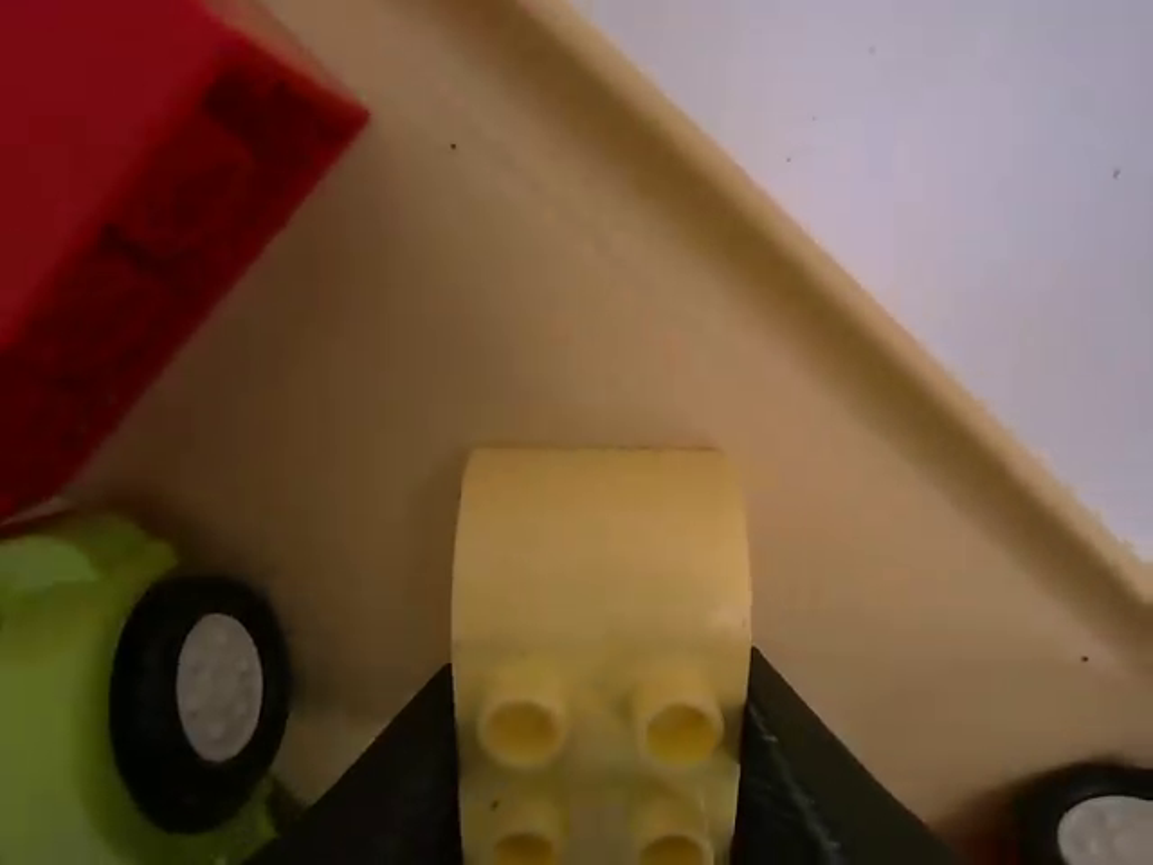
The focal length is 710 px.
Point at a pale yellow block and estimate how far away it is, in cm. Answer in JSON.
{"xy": [602, 595], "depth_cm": 7.6}
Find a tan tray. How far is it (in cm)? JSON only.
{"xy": [534, 262], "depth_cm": 8.3}
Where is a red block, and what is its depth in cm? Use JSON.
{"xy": [170, 127], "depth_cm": 5.3}
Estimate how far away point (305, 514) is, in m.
0.092
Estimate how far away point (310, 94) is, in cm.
6.6
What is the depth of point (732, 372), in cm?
8.6
